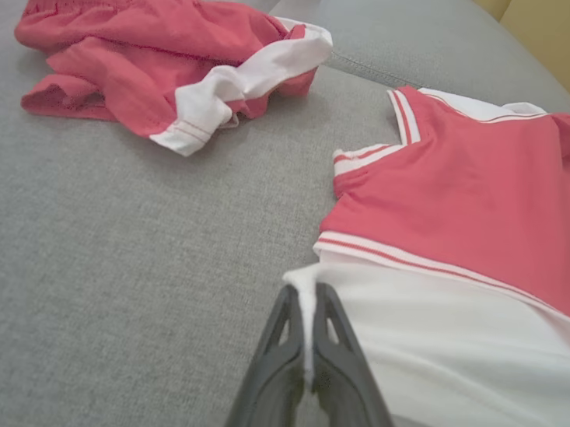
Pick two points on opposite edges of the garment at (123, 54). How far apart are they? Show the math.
Actual span ≈ 17.0 cm
Edges: (18, 25), (267, 95)
Span in the image = √((267 - 18)² + (95 - 25)²) = 259 px
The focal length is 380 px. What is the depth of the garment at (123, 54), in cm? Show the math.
Distance = focal length × actual span / span in the image = 380 × 17.0 / 259 = 24.9 cm
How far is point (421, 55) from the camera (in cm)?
59.6
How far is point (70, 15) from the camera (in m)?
0.24
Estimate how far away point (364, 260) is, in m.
0.19
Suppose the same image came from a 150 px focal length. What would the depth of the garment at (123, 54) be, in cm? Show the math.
Distance = focal length × actual span / span in the image = 150 × 17.0 / 259 = 9.8 cm
